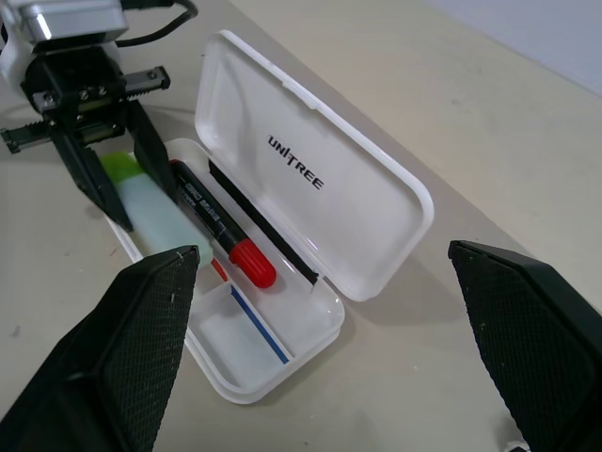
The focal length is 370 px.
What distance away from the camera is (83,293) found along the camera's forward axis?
22.1 centimetres

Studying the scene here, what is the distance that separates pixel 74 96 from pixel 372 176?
0.169 metres

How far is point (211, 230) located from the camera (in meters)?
0.251

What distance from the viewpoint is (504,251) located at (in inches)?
3.30

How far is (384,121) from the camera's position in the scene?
0.409m

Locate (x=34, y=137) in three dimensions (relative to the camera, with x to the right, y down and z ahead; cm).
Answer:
(-15.4, -5.1, 21.8)

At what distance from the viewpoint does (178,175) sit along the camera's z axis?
0.882 feet

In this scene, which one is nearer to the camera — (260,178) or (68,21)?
(68,21)

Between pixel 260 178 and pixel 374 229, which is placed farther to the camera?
pixel 260 178

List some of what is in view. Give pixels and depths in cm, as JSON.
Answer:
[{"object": "pencil case", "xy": [283, 372], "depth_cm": 20.2}, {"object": "red marker", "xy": [221, 231], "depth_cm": 24.5}]

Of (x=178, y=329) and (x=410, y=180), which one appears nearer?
(x=178, y=329)

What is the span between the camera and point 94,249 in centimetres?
24.2

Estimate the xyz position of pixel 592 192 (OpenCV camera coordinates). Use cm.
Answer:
(30.7, -3.2, 37.7)

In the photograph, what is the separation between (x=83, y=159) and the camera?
0.700 ft

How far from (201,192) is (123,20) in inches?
4.37

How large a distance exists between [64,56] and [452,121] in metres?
0.390

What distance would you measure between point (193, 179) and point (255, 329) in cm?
11.7

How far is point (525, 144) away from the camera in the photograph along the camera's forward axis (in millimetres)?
423
